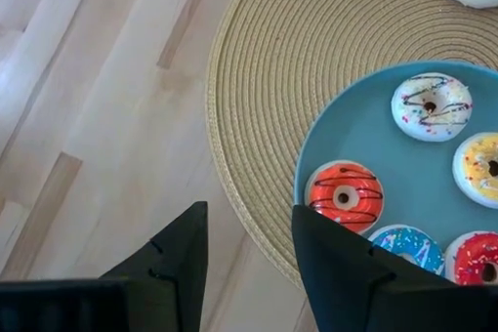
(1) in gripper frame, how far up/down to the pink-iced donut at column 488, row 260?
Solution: Down by 2.6 inches.
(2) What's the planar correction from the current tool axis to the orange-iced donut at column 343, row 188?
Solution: Right by 2.6 inches, then down by 1.2 inches.
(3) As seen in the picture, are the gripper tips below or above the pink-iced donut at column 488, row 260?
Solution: Above.
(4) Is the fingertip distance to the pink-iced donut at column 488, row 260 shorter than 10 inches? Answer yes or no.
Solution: Yes.
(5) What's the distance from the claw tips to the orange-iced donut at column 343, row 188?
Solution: 4.6 inches.
